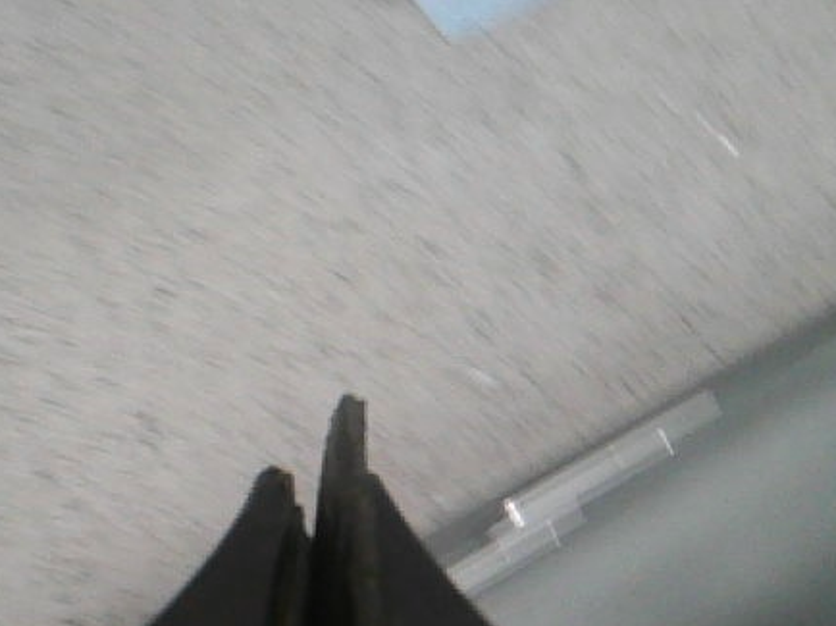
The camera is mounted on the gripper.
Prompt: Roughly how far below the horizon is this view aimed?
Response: 60°.

